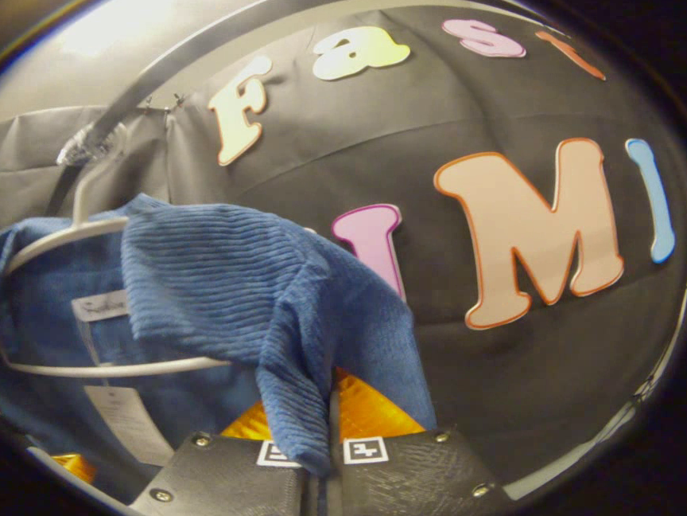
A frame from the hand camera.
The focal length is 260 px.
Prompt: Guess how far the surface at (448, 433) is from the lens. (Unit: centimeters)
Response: about 6.2 cm

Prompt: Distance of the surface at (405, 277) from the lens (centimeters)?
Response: about 41.2 cm

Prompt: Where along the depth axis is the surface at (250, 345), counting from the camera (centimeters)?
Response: about 9.5 cm

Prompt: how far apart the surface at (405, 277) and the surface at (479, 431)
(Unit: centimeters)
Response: about 41.4 cm

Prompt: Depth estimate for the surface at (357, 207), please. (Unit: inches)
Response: about 17.1 in

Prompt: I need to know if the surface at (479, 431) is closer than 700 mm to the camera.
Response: yes

